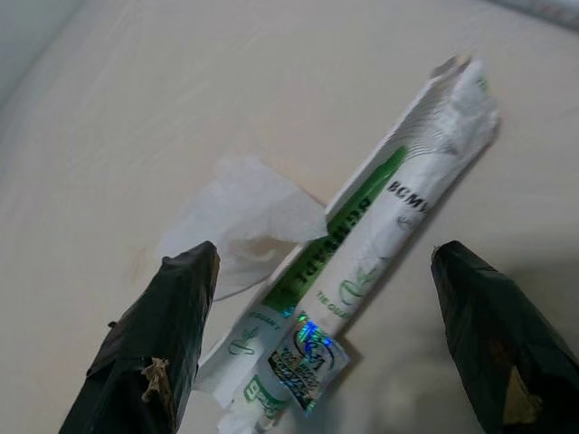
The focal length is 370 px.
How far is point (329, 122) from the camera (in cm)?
15.0
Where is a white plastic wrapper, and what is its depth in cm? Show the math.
Location: (449, 124)
Opposite edges: (227, 405), (484, 78)
Size in pixels = √((484 − 227)² + (405 − 78)²) = 416 px
Real size ≈ 12.9 cm
Distance from the camera = focal length × real size ÷ size in pixels = 370 × 12.9 ÷ 416 = 11.5 cm
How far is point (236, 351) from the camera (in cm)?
12.2
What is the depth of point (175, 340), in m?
0.072
